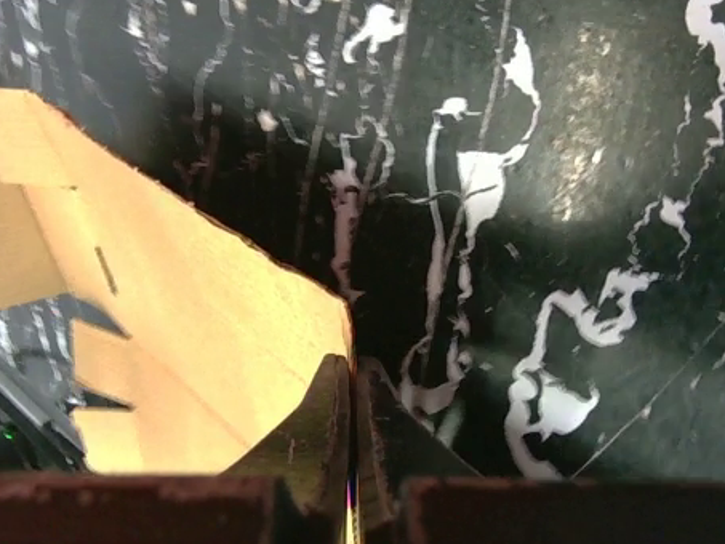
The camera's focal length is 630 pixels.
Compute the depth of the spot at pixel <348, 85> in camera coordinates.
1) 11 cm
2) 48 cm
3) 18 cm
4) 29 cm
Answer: 3
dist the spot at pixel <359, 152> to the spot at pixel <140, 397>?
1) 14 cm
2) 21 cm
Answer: 2
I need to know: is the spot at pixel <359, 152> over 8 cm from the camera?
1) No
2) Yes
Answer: 2
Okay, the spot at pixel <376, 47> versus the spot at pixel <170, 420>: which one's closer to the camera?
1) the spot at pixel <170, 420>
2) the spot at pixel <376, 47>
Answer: 2
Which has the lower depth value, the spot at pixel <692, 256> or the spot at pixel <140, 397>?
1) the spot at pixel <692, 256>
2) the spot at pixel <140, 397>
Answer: 1
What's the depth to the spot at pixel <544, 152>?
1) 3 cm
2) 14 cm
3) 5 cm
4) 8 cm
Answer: 2
